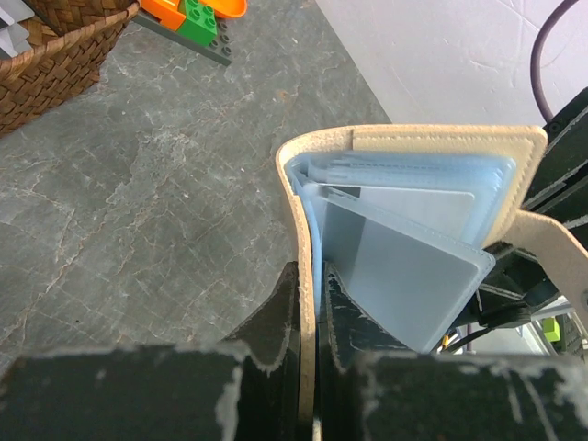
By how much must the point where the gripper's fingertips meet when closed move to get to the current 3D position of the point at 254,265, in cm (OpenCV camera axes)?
(-4.0, 1.8, 18.5)

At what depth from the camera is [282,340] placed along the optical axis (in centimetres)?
7.9

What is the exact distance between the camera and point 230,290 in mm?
308

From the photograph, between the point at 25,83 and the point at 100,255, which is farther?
the point at 100,255

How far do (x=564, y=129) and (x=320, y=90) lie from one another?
0.39 m

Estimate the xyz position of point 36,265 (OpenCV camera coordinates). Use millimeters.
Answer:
(-141, 25, 224)

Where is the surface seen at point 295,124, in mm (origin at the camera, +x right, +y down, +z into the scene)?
(2, -111, 460)

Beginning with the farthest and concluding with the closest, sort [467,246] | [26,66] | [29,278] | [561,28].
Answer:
[561,28], [29,278], [26,66], [467,246]

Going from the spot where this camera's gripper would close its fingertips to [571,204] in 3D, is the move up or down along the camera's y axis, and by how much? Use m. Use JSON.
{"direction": "up", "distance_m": 0.026}

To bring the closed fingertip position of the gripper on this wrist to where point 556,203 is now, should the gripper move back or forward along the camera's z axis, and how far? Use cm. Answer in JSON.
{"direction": "forward", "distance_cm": 2.2}

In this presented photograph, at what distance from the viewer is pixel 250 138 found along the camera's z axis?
1.294ft

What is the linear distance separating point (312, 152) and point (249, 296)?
214 millimetres

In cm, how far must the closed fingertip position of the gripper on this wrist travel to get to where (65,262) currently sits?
16.3

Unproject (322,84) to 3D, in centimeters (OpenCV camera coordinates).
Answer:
(3.9, -18.7, 54.7)

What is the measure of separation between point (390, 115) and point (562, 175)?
0.56 meters

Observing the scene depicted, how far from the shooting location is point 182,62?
14.49 inches

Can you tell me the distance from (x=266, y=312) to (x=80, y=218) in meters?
0.20

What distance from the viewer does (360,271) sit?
129 millimetres

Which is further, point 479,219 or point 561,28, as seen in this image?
point 561,28

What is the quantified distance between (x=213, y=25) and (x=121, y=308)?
264mm

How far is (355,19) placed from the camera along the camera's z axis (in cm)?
65.9

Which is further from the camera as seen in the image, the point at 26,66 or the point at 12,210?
the point at 12,210

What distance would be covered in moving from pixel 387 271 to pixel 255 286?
0.21 meters

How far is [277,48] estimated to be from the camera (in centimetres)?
50.0

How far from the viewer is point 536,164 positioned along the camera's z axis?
119 mm

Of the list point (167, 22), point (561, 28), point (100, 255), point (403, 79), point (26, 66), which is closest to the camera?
point (26, 66)

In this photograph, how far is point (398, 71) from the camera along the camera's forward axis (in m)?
0.67
